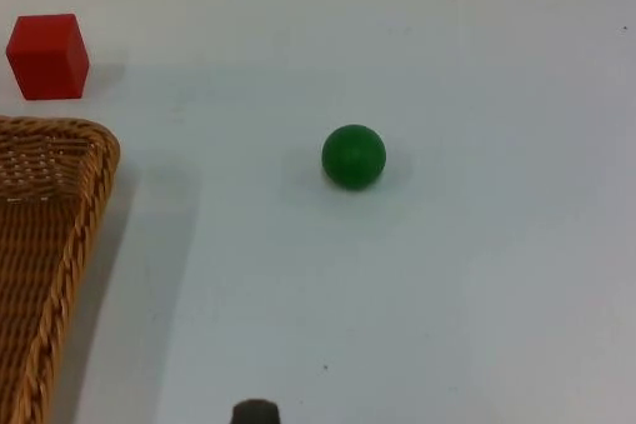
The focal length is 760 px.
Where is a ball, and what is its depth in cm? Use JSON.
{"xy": [355, 156], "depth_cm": 51.4}
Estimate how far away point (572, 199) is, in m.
0.52
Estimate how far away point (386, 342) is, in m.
0.46
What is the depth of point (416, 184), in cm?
53.7
